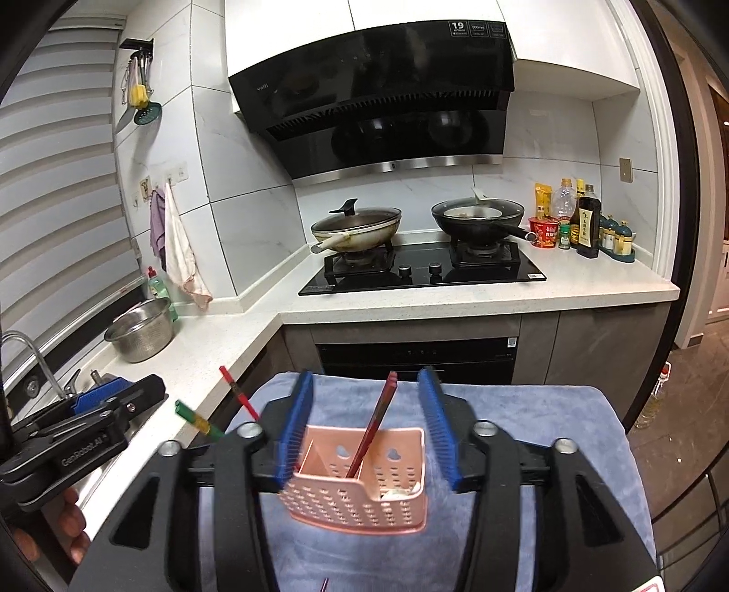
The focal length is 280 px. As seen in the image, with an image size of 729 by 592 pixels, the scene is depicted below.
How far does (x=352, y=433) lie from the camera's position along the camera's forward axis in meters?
0.272

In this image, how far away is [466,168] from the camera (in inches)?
40.03

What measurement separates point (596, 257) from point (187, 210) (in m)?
1.405

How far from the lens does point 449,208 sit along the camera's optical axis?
90.3cm

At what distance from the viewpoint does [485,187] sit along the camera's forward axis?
103.5cm

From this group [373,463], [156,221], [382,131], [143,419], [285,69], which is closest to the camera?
[373,463]

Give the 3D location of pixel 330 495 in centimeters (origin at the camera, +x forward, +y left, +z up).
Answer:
(23.2, 3.6, -18.7)

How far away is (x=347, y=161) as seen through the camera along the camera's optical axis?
102.5 cm

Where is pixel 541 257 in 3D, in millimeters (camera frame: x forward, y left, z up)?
(855, -622, 171)

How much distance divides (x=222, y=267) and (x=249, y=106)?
0.565m

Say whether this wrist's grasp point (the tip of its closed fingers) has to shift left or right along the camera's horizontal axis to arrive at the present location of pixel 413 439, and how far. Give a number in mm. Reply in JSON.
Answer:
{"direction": "right", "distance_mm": 46}

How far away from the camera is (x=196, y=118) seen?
0.573m

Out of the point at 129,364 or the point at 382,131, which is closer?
the point at 129,364

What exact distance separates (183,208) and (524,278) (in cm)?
103.7

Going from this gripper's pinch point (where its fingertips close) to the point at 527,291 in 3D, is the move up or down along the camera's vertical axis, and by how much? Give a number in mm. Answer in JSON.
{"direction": "up", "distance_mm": 76}

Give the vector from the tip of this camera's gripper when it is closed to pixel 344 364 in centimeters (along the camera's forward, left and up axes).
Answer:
(72.6, 6.8, -14.2)

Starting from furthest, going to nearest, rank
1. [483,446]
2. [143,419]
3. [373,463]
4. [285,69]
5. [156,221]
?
[156,221] > [285,69] > [143,419] > [373,463] > [483,446]

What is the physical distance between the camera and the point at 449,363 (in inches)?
30.60

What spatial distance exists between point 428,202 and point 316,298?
650 millimetres

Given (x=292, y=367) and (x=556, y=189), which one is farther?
(x=556, y=189)

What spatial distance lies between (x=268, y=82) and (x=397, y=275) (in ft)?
2.566

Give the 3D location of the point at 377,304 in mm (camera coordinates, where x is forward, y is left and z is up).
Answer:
(739, -28, 4)

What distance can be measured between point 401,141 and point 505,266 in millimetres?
590

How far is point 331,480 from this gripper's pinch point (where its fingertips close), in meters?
0.152

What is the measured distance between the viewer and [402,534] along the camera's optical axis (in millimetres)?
258

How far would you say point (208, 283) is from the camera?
81.1cm
